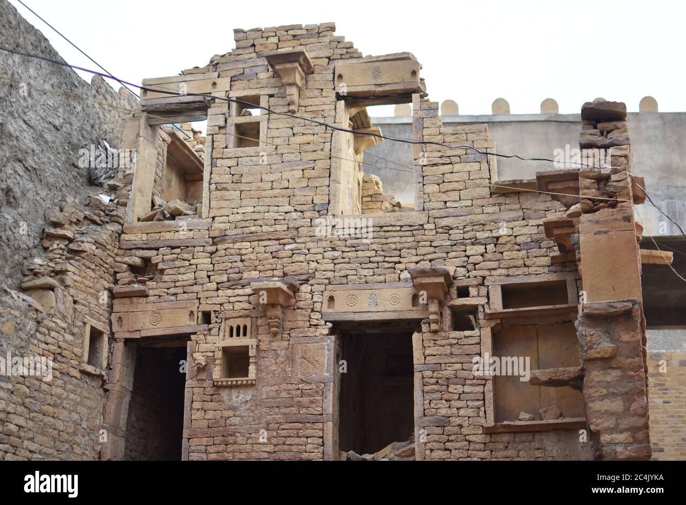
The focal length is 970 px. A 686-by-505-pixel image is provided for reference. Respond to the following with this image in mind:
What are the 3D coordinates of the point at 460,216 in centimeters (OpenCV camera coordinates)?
(163, -50, 1346)

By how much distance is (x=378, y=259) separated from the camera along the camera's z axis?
13.4 metres

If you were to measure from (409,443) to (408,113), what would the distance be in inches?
495

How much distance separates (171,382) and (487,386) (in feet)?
18.1

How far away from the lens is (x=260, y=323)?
43.8 feet

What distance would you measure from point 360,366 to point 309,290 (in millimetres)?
3558

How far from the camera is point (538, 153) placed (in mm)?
22873

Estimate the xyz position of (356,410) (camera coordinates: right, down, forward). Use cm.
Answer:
(23, 261, 1601)

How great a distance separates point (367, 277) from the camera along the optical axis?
13.3 metres

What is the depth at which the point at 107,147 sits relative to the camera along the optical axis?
50.5 feet

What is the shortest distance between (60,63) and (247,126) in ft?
9.48

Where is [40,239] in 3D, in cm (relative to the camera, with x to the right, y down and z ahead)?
(-413, -17, 1324)

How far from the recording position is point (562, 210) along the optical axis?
1315 centimetres

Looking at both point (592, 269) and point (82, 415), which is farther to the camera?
point (82, 415)

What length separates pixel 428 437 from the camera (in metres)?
12.4

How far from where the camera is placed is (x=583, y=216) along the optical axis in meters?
10.8

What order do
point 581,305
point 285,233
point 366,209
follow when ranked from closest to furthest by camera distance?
point 581,305 → point 285,233 → point 366,209

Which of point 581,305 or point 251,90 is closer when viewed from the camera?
point 581,305

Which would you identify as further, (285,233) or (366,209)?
(366,209)

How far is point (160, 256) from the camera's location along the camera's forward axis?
14.1 meters

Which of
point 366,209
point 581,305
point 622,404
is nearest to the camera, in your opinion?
point 622,404

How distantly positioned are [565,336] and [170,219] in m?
6.05

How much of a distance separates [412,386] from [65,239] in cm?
697
